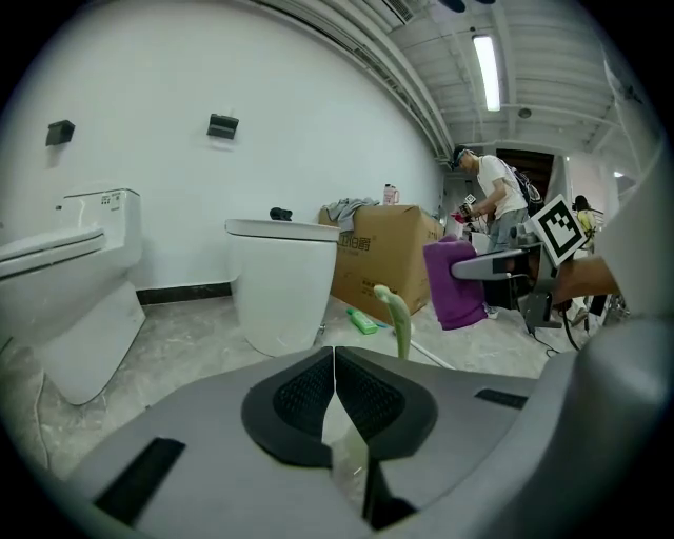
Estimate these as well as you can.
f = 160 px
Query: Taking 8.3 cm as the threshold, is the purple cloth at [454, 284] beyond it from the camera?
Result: Yes.
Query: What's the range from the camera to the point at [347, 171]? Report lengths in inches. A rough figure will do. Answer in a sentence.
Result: The z-distance from the camera to the point at [347, 171] is 52 in.
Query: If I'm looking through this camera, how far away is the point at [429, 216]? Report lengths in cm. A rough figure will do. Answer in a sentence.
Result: The point at [429, 216] appears at a camera distance of 80 cm.
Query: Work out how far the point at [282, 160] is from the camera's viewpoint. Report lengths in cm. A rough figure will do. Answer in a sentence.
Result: From the viewpoint of this photo, the point at [282, 160] is 95 cm away.
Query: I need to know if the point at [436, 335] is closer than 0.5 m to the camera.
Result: No.
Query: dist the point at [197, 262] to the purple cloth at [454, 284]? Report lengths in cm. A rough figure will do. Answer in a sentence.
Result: Between the point at [197, 262] and the purple cloth at [454, 284], the distance is 116 cm.
